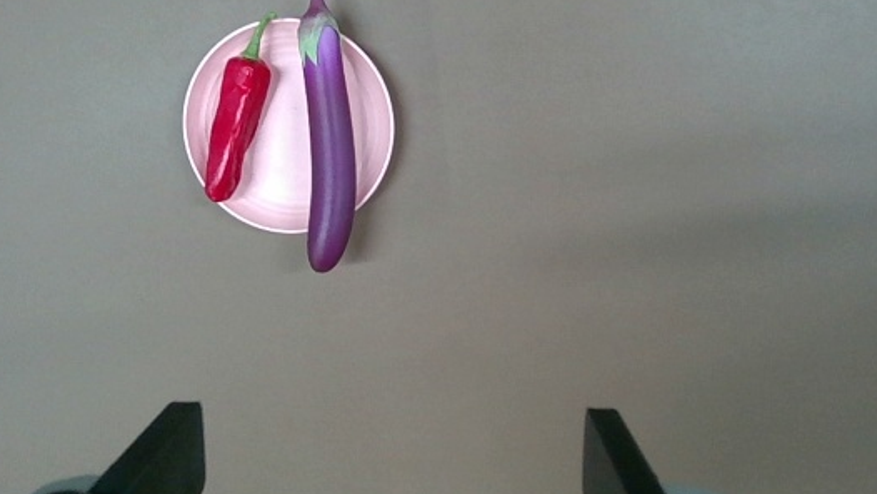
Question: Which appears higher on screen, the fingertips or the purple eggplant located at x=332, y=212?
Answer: the purple eggplant located at x=332, y=212

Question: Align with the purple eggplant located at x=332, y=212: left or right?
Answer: left

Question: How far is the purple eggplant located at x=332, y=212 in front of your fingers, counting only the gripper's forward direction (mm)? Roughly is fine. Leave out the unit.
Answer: 401

